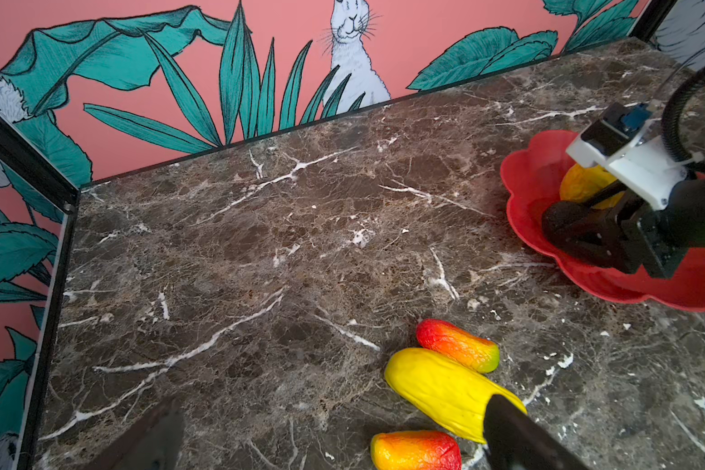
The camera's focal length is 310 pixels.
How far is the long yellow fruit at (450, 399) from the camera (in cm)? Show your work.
Physical span ≈ 5.4 cm
Edges: (437, 423), (468, 368)
Span in the image = √((468 − 437)² + (423 − 368)²) = 63 px
Depth = focal length × physical span ÷ span in the image = 310 × 5.4 ÷ 63 = 26.6 cm
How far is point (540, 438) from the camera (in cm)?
7.5
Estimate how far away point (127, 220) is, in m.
0.485
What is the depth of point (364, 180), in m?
0.491
